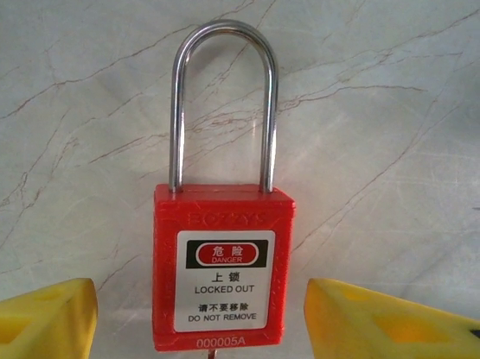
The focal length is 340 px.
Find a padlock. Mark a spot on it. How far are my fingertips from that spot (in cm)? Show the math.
Where the fingertips would meet: at (201, 296), depth ≈ 9.3 cm
Padlock: at (223, 236), depth ≈ 9.2 cm
Forward = object depth - fingertip depth = 9.2 - 9.3 = -0.1 cm
Right of the fingertips ≈ 0.6 cm
Down from the fingertips ≈ -1.7 cm
Straight-line distance = sqrt(forward^2 + right^2 + down^2) = sqrt((-0.1)^2 + 0.6^2 + (-1.7)^2) = 1.8 cm
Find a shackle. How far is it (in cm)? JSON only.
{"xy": [219, 27], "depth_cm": 9.9}
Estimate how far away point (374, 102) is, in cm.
11.1
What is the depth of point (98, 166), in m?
0.10
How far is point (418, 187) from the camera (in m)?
0.12
